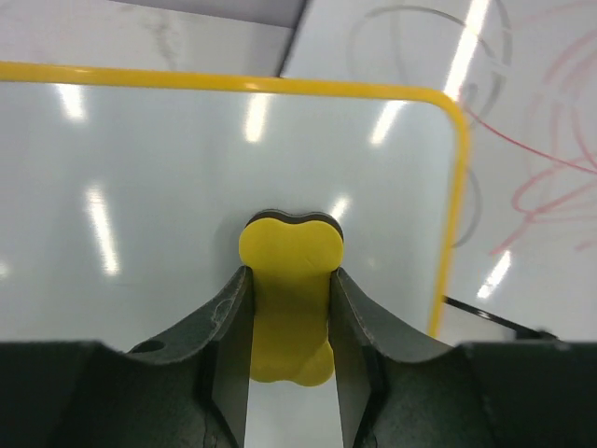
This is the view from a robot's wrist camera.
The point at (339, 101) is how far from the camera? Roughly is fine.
About 13 cm.
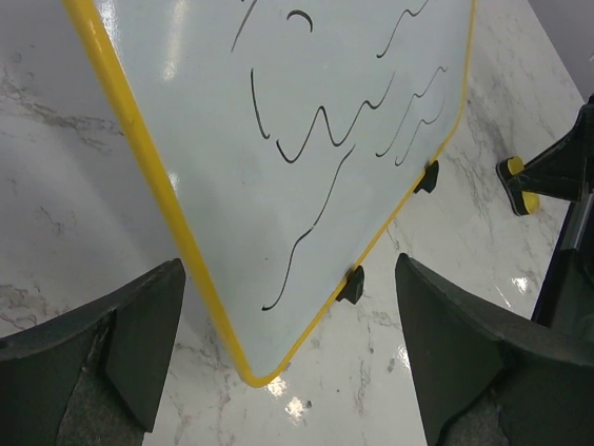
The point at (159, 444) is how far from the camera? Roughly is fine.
About 23 cm.
